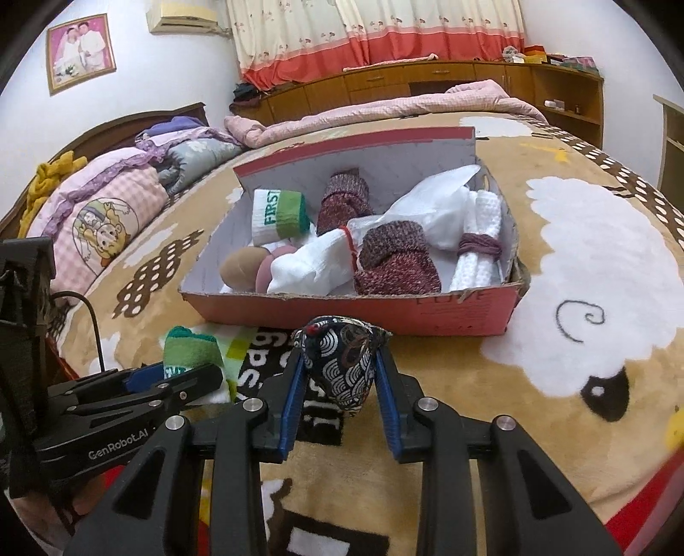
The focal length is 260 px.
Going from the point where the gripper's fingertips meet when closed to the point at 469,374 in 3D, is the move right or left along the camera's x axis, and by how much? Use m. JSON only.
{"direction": "right", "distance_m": 0.078}

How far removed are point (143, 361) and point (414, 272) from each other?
0.952 ft

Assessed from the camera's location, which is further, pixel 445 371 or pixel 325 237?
pixel 325 237

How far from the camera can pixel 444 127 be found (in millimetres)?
194

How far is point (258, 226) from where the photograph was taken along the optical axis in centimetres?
23.0

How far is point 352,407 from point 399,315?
0.215ft

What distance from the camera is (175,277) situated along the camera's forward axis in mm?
327

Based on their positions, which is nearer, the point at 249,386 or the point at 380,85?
the point at 249,386

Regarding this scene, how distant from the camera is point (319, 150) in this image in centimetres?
24.6

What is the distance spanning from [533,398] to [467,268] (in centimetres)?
9.8

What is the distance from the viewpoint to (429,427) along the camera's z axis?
0.07 metres

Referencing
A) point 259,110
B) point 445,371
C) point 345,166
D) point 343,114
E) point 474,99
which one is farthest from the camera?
point 259,110

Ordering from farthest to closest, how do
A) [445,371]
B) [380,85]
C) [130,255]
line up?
[380,85] > [130,255] > [445,371]

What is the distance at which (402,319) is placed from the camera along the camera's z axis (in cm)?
15.8

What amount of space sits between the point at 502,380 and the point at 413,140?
21.4 cm

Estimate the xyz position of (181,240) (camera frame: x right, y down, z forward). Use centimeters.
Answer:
(-34.2, -10.1, 47.9)

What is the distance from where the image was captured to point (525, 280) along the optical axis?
0.12 meters

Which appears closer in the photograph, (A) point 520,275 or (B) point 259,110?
(A) point 520,275

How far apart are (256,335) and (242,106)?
2716mm

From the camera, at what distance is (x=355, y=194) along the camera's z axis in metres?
0.24

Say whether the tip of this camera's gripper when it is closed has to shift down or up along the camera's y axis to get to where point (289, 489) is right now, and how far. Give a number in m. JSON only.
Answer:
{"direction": "down", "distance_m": 0.096}

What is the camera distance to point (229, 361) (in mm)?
200

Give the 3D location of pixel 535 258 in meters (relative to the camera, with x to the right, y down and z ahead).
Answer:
(0.167, -0.025, 0.183)

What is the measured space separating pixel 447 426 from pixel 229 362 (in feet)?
0.61

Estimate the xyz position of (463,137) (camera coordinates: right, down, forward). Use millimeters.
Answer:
(111, -138, 195)

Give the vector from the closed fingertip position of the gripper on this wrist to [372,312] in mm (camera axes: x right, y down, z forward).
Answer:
(17, -21, 30)

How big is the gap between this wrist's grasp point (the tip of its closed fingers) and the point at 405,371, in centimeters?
5.2
